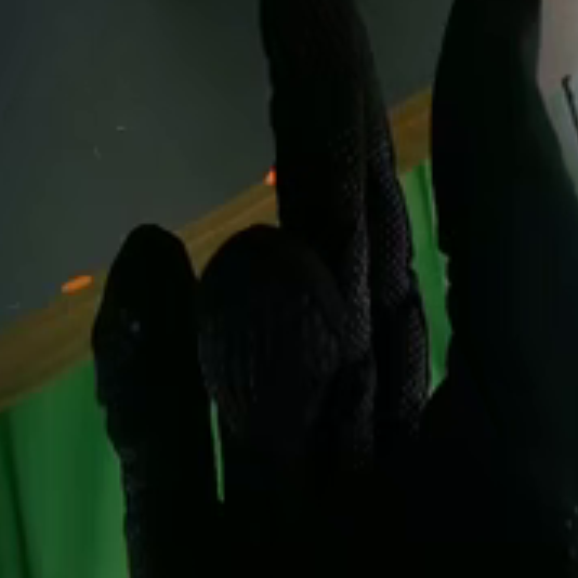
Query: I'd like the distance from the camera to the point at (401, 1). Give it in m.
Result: Around 0.197 metres
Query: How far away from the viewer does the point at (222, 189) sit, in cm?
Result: Around 25.7 centimetres
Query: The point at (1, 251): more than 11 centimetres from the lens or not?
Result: Yep
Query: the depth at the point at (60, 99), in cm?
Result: Around 15.1 centimetres
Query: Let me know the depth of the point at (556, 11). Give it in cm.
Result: Around 28.5 centimetres
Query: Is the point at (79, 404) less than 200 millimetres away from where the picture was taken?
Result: Nope
